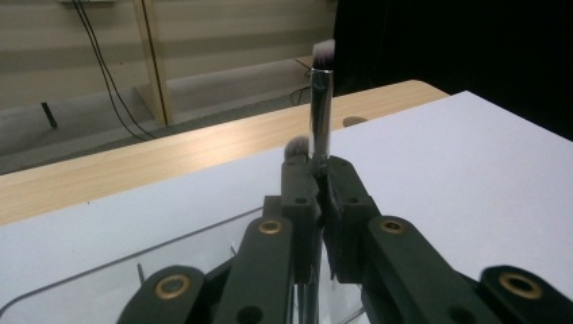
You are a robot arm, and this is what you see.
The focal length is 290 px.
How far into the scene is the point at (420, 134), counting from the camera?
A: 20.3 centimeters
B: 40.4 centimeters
B: 40.4 centimeters
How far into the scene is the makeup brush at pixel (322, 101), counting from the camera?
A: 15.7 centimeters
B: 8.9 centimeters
B: 8.9 centimeters
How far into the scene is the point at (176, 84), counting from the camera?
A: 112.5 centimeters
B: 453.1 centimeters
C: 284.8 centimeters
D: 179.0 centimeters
D: 179.0 centimeters
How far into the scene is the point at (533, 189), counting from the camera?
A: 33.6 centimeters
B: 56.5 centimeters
A: 33.6 centimeters
